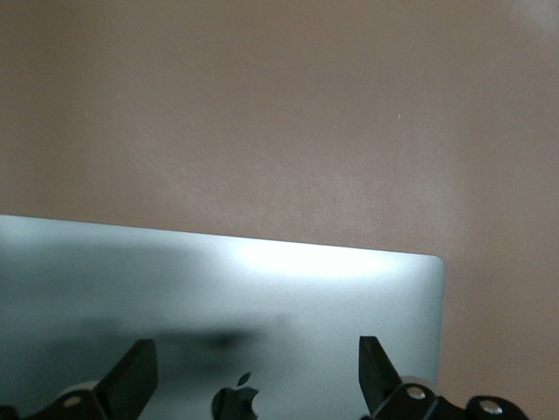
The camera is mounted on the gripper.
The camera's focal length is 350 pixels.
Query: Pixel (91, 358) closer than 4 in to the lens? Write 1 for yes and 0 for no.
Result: 0
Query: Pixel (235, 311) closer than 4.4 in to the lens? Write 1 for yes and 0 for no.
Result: 0
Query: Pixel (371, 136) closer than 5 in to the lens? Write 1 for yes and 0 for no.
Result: 0
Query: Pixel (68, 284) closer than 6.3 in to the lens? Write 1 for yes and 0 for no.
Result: 0
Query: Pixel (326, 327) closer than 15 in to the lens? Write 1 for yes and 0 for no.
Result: 1
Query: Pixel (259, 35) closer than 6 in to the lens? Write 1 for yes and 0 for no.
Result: 0
